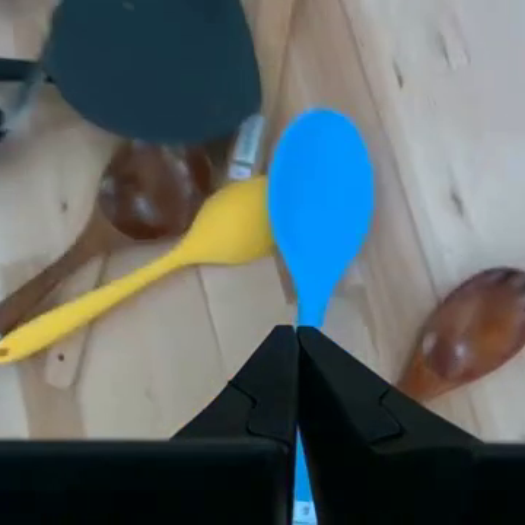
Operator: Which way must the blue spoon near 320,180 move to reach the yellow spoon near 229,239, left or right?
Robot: left
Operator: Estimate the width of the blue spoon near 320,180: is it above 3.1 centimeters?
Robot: yes
